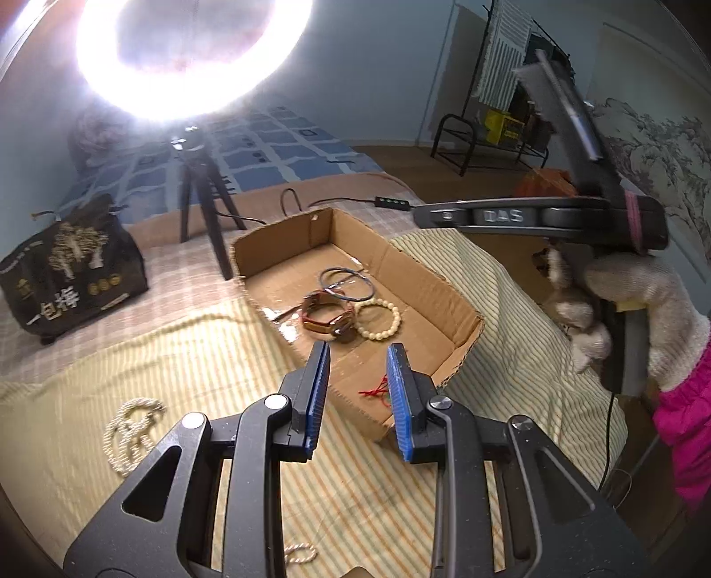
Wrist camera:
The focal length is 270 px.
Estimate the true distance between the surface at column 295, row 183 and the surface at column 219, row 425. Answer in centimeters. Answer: 55.1 cm
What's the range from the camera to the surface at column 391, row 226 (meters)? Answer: 0.480 m
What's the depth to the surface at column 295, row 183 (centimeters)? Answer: 54.9 cm
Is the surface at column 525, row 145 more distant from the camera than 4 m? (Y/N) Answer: N
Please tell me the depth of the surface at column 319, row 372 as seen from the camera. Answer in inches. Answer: 3.8 in
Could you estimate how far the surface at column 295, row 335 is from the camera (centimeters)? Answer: 29.0 cm
